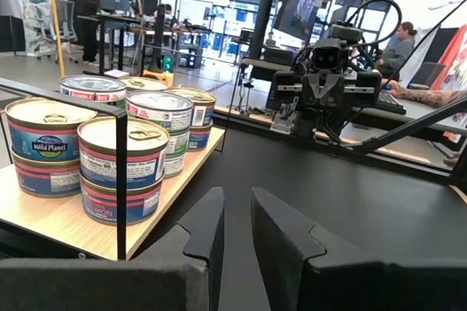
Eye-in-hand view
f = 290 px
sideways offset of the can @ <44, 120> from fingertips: left by 16.6 cm
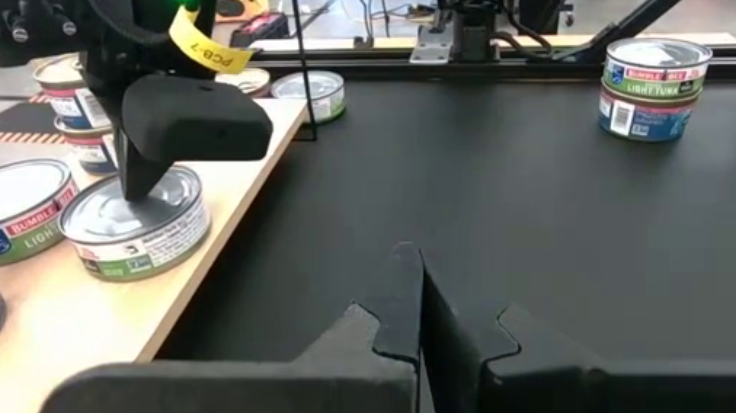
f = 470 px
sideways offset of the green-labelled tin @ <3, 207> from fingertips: left by 24.9 cm
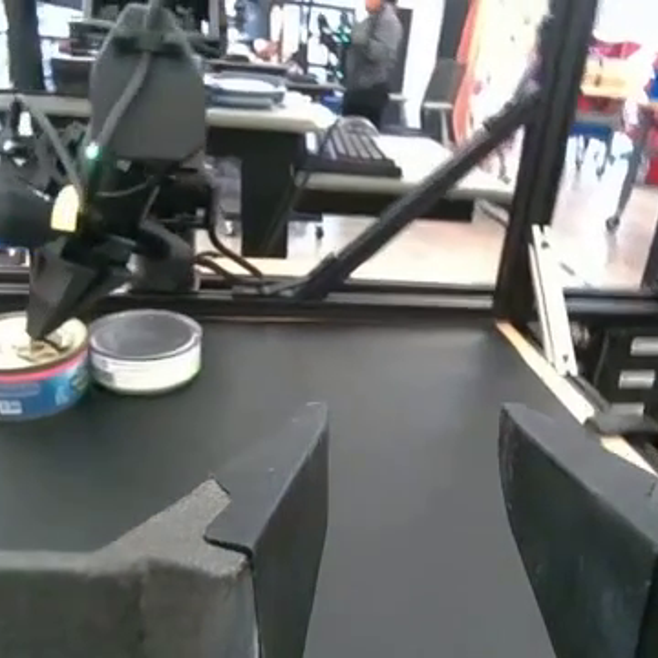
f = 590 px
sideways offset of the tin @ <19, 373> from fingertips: left by 23.0 cm
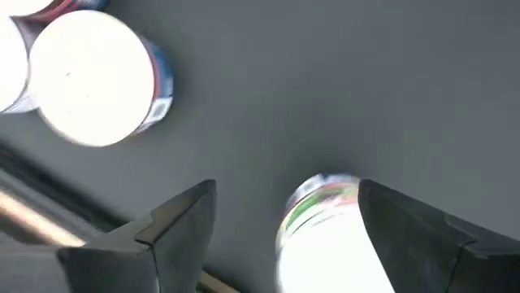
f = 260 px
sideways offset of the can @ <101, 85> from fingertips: left by 11.7 cm
